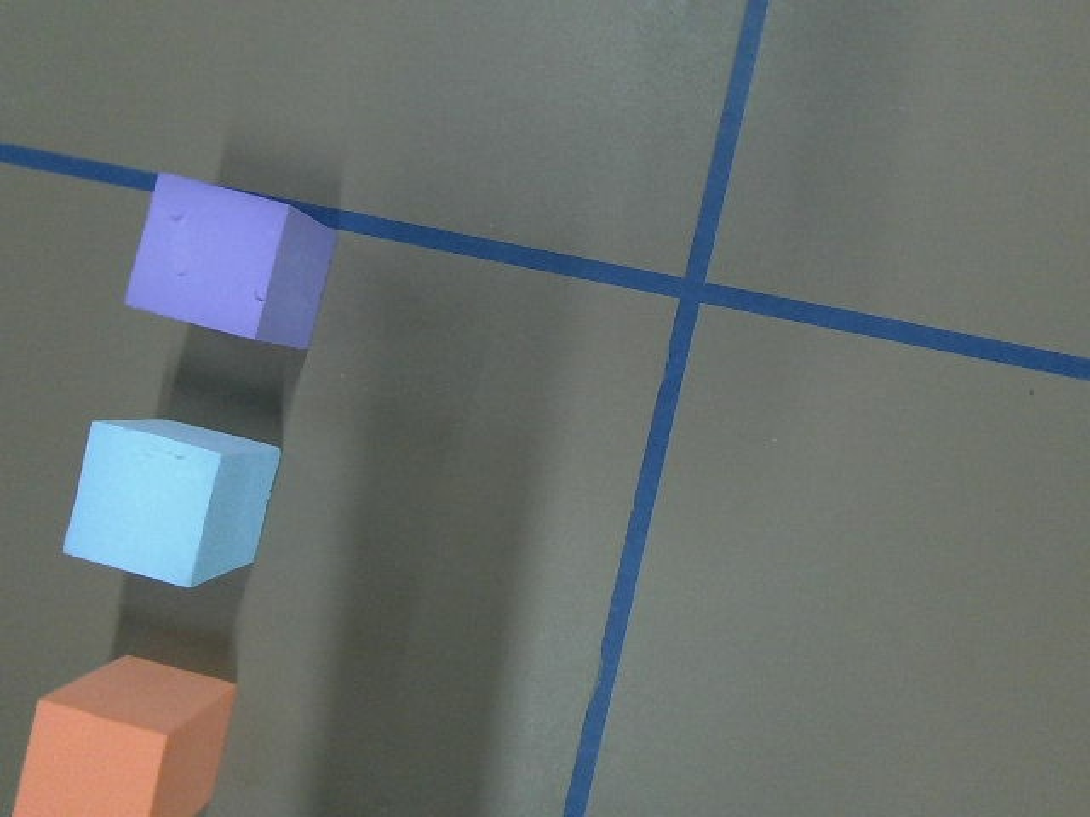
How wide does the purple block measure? About 3.1 inches
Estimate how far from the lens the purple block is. About 12.6 inches
